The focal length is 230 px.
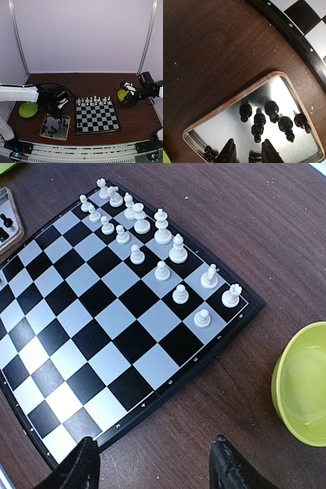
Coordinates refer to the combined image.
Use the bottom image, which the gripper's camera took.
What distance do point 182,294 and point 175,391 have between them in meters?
0.092

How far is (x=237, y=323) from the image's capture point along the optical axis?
0.221 metres

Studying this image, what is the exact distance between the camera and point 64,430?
7.87 inches

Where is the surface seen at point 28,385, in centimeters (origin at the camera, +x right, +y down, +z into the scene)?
(-14.4, 6.5, 21.4)

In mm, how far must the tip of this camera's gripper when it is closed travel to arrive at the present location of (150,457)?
137

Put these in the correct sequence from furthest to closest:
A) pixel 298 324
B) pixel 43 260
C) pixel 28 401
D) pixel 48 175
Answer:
pixel 48 175, pixel 43 260, pixel 298 324, pixel 28 401

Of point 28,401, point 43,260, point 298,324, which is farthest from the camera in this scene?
point 43,260

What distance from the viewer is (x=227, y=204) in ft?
0.928

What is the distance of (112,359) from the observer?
218mm

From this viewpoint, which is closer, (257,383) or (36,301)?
(257,383)

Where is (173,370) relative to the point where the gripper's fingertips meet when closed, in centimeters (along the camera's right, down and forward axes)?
(1.4, -1.3, 12.0)

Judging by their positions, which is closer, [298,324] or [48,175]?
[298,324]

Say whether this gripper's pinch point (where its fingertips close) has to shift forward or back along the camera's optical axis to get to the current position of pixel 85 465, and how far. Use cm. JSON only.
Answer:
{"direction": "back", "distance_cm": 2.0}

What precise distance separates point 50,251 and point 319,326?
12.27 inches

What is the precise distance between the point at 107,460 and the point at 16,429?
11.8cm

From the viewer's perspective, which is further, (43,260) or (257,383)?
(43,260)

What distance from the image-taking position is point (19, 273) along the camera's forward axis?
0.833 ft

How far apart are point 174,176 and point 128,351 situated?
0.274 m

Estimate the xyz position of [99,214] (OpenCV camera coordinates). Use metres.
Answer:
(-0.079, -0.142, 0.263)

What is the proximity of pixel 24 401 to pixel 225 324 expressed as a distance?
226 mm

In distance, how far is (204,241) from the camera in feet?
0.875

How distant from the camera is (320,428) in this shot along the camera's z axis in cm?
17.7

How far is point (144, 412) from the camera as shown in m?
0.204

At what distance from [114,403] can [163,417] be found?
0.166 feet

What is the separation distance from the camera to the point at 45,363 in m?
0.219

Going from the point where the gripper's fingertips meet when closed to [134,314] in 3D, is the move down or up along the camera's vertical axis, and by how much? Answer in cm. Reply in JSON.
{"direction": "up", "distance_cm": 6.5}

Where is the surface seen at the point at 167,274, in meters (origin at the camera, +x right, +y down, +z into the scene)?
(0.005, -0.053, 0.234)
